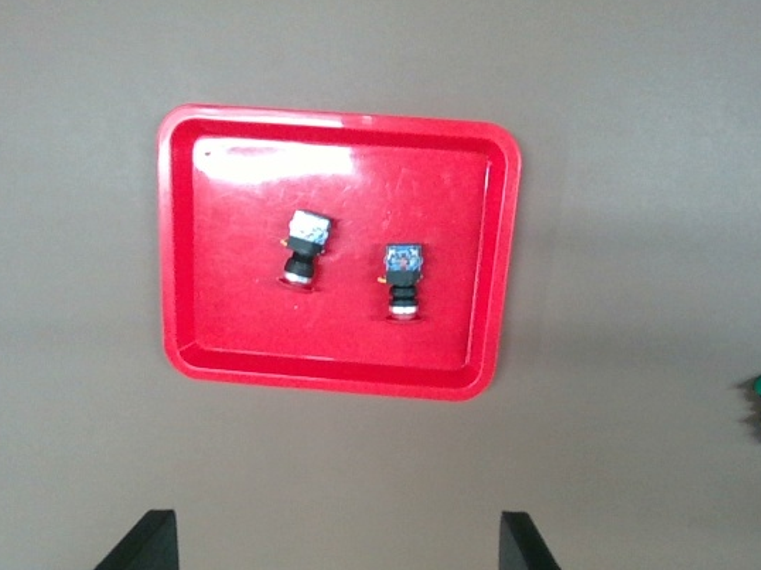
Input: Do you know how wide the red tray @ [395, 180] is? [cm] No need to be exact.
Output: about 33 centimeters
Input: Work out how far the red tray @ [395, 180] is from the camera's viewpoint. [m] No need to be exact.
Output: about 0.53 meters
